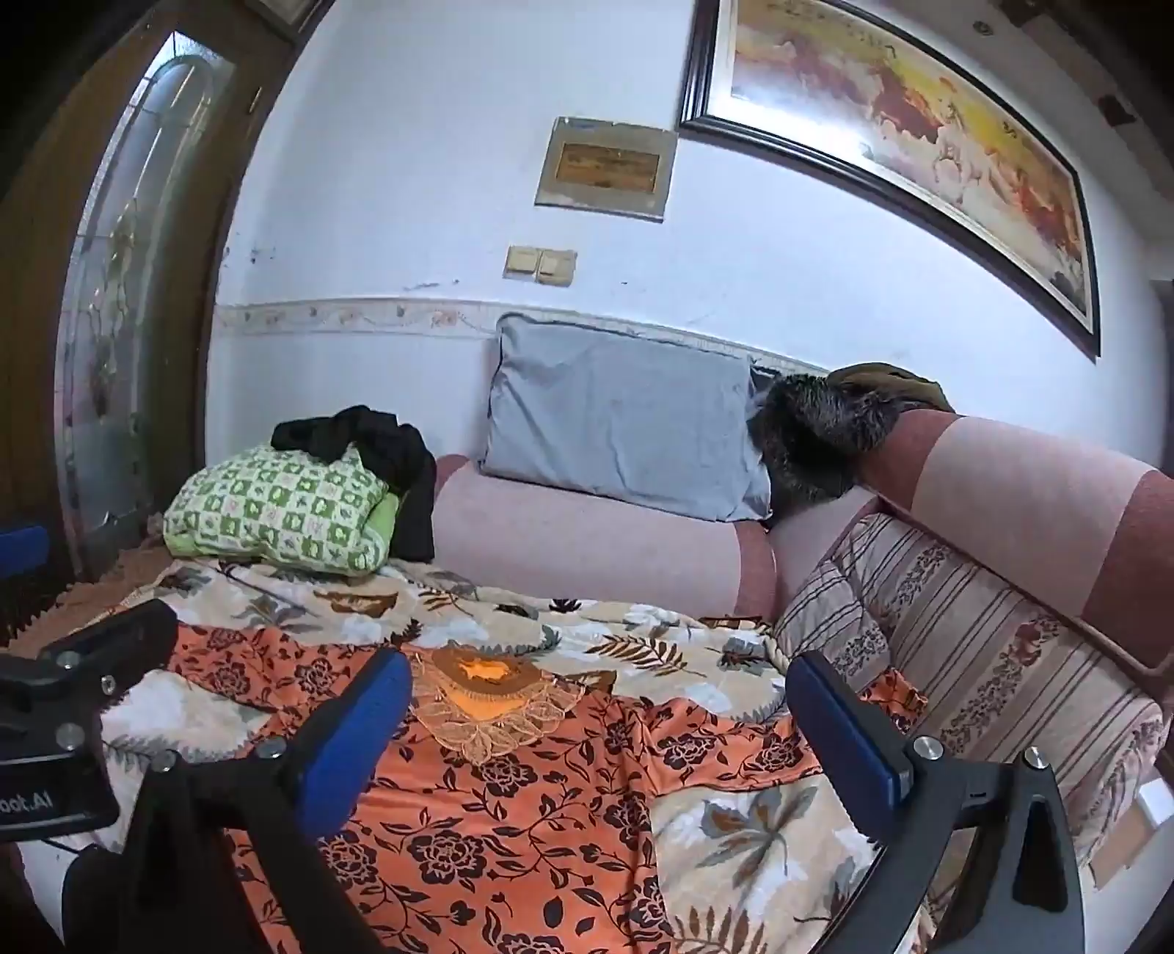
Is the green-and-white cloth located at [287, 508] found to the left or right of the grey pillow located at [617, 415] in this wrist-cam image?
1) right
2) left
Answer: 2
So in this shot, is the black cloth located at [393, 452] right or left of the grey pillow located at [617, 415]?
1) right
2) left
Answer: 2
